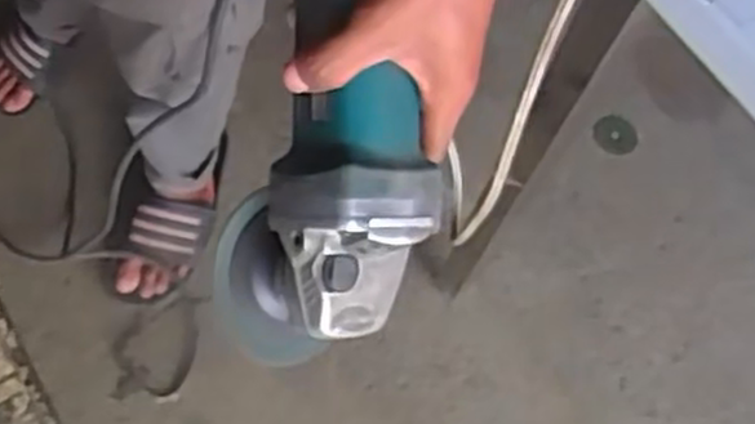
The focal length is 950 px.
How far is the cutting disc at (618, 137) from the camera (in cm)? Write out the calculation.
Edges: (592, 135), (637, 135)
Physical size ~ 6.9 cm
Apparent size = 637 - 592 = 45 px
Depth = focal length * physical size / apparent size = 950 * 6.9 / 45 = 145.7 cm
